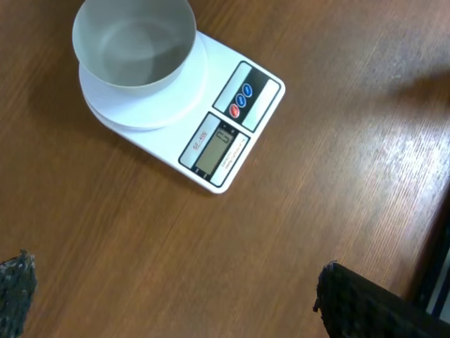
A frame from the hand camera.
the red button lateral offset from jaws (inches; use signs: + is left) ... -2.3
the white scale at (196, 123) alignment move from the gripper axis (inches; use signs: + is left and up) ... [-0.7, -1.2]
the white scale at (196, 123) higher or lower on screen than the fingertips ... higher
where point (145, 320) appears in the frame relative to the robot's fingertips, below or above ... below
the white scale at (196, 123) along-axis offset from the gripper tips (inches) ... 10.0
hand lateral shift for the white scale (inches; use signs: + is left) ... -0.7
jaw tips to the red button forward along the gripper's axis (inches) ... 10.5
